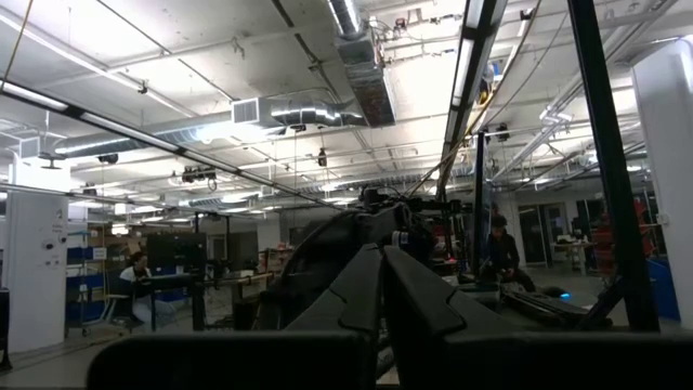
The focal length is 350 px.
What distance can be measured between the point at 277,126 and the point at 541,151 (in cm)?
401.8

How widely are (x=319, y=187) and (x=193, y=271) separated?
2269 mm

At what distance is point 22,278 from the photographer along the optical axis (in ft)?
15.165

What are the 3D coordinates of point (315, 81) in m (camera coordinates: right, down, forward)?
(-0.359, -1.237, 3.717)

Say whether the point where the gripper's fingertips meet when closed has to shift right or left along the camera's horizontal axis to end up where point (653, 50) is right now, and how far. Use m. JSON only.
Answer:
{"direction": "right", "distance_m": 2.961}

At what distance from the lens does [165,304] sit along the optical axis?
4566 mm

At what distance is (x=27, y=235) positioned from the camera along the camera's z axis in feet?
15.674

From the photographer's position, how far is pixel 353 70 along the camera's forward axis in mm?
2862

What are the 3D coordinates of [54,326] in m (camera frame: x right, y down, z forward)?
(-4.109, 1.786, 4.833)

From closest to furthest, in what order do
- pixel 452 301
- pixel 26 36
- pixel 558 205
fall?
1. pixel 452 301
2. pixel 26 36
3. pixel 558 205

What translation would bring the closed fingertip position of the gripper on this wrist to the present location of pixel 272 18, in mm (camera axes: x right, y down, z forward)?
(-639, -1483, 2735)

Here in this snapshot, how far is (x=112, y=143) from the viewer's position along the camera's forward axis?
4.180m

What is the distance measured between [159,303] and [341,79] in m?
3.641

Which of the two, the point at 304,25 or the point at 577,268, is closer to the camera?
the point at 304,25

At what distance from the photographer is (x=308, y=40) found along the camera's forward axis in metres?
3.110

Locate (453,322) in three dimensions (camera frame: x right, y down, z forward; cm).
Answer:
(1.8, 2.1, 6.1)

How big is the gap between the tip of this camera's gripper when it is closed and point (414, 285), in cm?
3.4

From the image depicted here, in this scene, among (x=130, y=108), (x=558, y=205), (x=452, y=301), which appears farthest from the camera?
(x=558, y=205)

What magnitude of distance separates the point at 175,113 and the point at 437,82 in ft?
9.799

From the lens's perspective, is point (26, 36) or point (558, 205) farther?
point (558, 205)

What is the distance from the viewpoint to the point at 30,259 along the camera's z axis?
15.564 feet

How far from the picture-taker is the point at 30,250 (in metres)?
4.765

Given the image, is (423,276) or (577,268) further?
(577,268)

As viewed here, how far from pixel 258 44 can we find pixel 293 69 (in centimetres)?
46.4

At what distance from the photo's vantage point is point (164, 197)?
18.808 ft

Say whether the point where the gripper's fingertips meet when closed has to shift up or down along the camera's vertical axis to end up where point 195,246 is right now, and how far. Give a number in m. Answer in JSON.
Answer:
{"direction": "down", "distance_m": 0.645}

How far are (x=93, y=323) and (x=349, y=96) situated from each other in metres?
4.892
